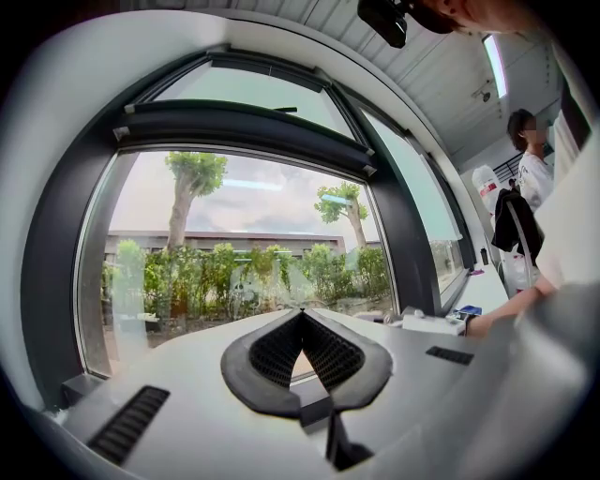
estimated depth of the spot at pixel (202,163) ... 12.2 inches.
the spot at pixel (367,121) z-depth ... 21.2 inches.
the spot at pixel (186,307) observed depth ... 9.2 inches.
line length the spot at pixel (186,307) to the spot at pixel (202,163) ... 14.1 inches.
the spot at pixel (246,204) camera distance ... 13.3 inches.
